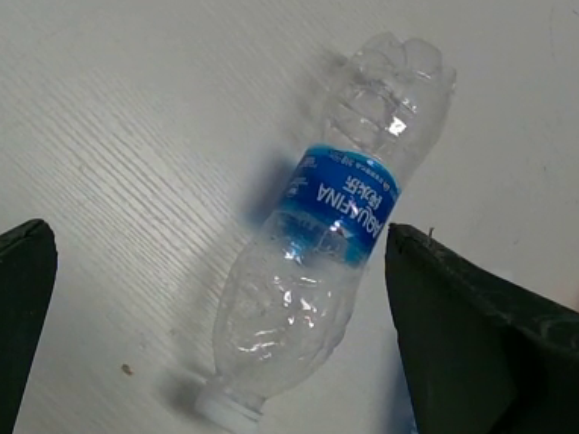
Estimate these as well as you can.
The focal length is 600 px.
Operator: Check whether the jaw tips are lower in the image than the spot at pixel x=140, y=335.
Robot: No.
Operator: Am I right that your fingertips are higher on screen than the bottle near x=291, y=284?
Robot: Yes.
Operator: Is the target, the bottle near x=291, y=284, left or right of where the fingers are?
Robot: Right, judging by the image.
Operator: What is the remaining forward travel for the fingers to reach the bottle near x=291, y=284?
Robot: The bottle near x=291, y=284 is 6.1cm ahead.
